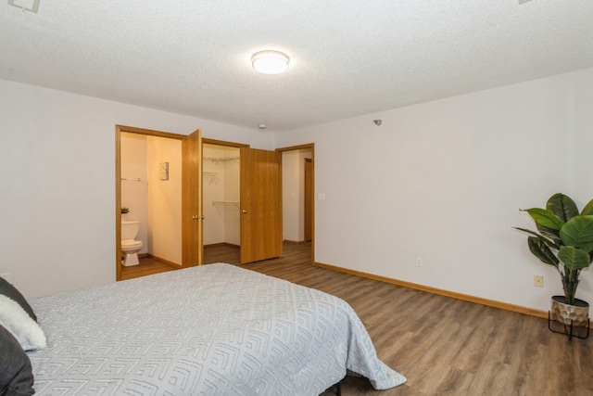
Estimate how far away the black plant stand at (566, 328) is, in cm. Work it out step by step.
Edge pixels: (547, 323), (590, 330)
Actual span ≈ 39.4 cm
Span in pixels = sqrt((590 - 547)^2 + (330 - 323)^2) = 44 px
Focal length ≈ 290 px
Distance = focal length * actual span / span in pixels = 290 * 39.4 / 44 = 259.7 cm
